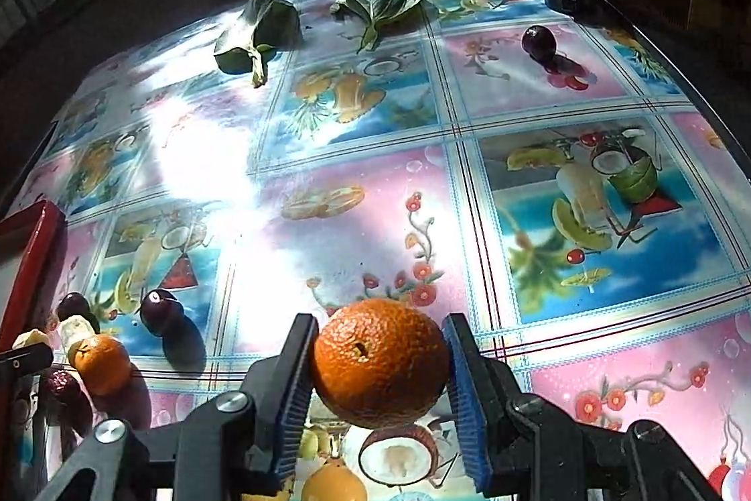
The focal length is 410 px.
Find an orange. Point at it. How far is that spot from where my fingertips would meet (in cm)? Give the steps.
Where the fingertips would meet: pixel (380, 336), depth ≈ 12.9 cm
Orange: pixel (380, 366), depth ≈ 9.6 cm
Ahead = object depth - fingertip depth = 9.6 - 12.9 = -3.3 cm
Right of the fingertips ≈ 0.0 cm
Down from the fingertips ≈ -0.2 cm
Distance = √(ahead² + right² + down²) = √((-3.3)² + 0.0² + (-0.2)²) = 3.3 cm
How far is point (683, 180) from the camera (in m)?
0.192
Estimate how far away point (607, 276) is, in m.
0.173
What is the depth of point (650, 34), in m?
0.272
